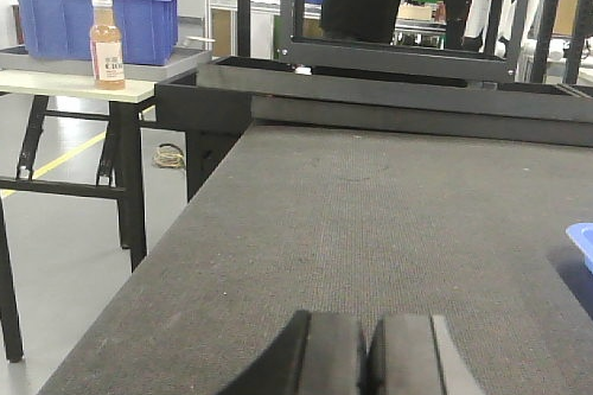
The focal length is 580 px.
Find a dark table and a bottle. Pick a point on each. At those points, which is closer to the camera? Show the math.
Dark table: at (346, 230), depth ≈ 56.8 cm
Bottle: at (106, 43), depth ≈ 114.4 cm
Comparison: 56.8 < 114.4
Answer: dark table
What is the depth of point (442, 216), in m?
0.630
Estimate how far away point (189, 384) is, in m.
0.331
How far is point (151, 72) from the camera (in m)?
1.313
